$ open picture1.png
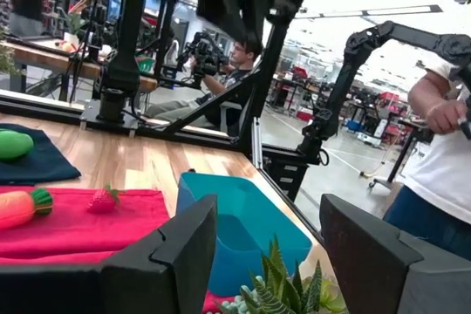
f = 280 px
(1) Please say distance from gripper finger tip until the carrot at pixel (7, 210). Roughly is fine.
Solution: 0.34 m
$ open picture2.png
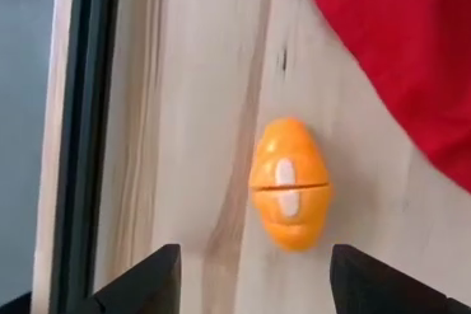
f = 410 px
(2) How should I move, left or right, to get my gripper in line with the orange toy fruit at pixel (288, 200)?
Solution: right
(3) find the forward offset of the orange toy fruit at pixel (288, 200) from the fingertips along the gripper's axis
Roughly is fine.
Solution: 0.10 m
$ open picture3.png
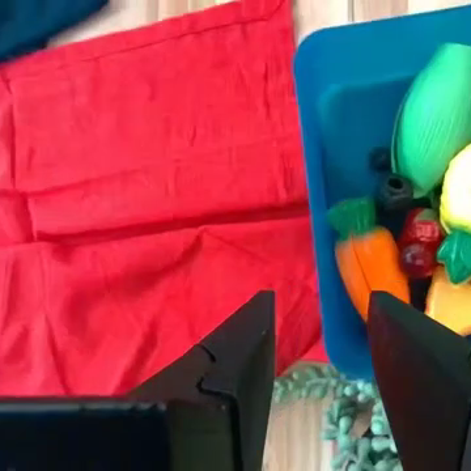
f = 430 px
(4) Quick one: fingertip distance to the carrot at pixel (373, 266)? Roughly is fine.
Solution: 0.14 m
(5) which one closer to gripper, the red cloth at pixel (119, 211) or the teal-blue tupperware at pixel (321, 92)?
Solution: the teal-blue tupperware
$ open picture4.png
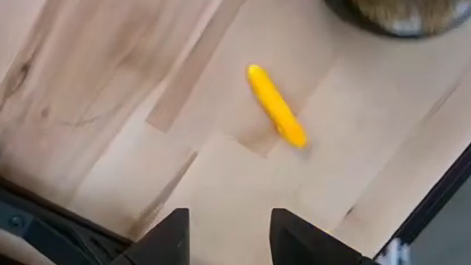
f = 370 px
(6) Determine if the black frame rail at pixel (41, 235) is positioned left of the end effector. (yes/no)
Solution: yes
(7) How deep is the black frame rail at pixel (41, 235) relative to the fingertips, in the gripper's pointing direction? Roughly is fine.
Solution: 0.11 m
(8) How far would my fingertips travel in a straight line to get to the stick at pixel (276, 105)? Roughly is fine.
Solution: 0.16 m
